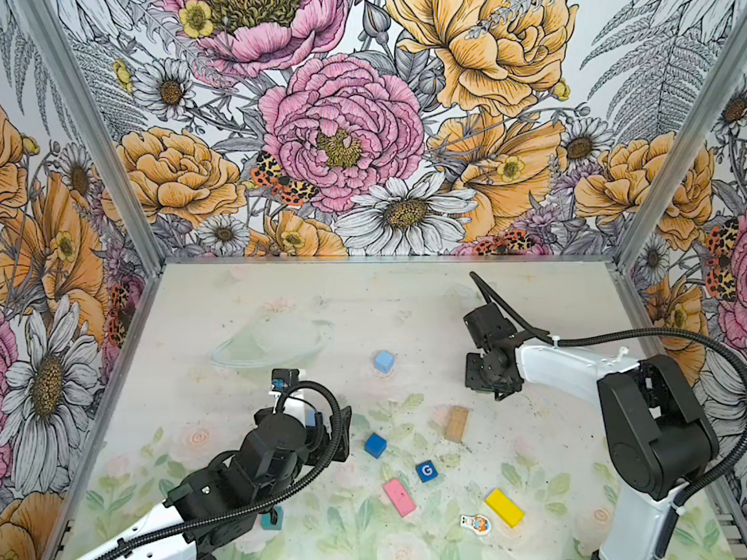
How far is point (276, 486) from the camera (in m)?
0.590
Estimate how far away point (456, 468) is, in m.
0.901
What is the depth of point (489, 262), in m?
1.266
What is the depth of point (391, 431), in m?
0.951
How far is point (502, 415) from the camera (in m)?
0.972
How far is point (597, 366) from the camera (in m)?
0.584
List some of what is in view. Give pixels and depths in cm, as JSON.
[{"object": "yellow rectangular block", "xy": [498, 496], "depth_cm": 85.9}, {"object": "pink rectangular block", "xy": [396, 490], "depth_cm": 86.4}, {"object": "dark blue cube", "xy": [374, 445], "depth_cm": 91.3}, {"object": "blue letter G block", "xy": [426, 470], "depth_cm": 88.2}]
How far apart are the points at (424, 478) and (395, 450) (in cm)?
7.4
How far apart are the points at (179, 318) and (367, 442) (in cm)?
53.0
